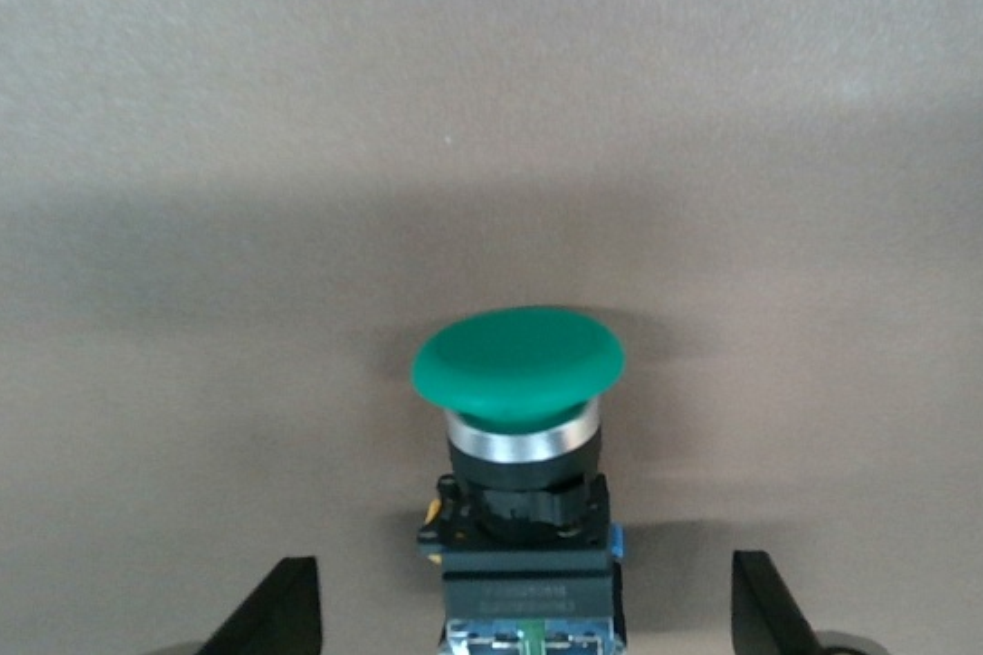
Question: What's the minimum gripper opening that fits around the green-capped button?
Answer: 38mm.

